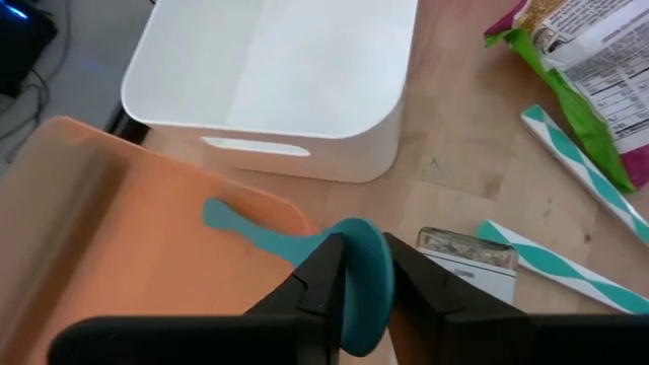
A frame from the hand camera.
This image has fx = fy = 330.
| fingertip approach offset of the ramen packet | 0.071 m |
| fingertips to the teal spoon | 0.020 m |
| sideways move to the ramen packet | right by 0.109 m |
